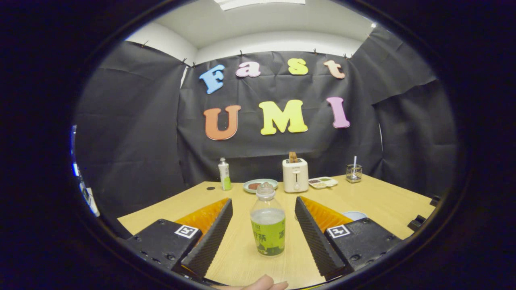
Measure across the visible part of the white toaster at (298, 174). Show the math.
Real size ≈ 11.8 cm
Edges: (283, 176), (308, 174)
Size in pixels = √((308 - 283)² + (176 - 174)²) = 25 px
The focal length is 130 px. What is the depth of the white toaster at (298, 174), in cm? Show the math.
Depth = focal length · real size / size in pixels = 130 · 11.8 / 25 = 61.4 cm
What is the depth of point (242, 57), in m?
1.01
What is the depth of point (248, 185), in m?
0.69
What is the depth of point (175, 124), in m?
0.90
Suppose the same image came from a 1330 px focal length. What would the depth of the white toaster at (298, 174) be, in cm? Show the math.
Depth = focal length · real size / size in pixels = 1330 · 11.8 / 25 = 627.8 cm
